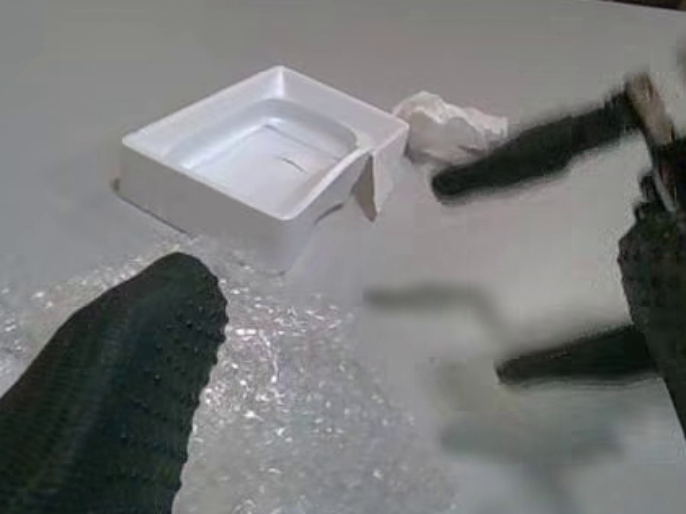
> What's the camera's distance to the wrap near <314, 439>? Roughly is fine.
24 centimetres
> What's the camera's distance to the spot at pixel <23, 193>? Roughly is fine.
32 centimetres
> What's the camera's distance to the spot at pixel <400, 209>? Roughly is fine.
38 centimetres
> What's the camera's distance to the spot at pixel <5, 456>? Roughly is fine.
6 centimetres
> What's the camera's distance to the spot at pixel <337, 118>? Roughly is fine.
41 centimetres
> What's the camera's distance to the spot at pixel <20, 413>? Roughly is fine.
7 centimetres
